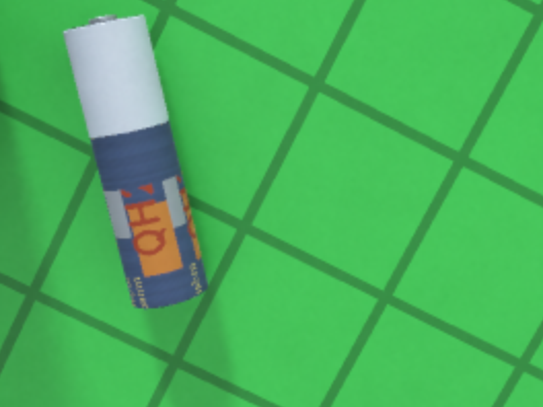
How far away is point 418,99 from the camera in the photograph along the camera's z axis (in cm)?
23.1

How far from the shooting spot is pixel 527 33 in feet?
0.744

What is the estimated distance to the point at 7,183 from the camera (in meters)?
0.242

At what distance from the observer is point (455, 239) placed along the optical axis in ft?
0.780

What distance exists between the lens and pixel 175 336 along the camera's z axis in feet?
0.810

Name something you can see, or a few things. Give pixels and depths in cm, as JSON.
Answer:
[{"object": "battery", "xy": [136, 159], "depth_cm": 22.0}]

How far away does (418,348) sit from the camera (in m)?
0.244
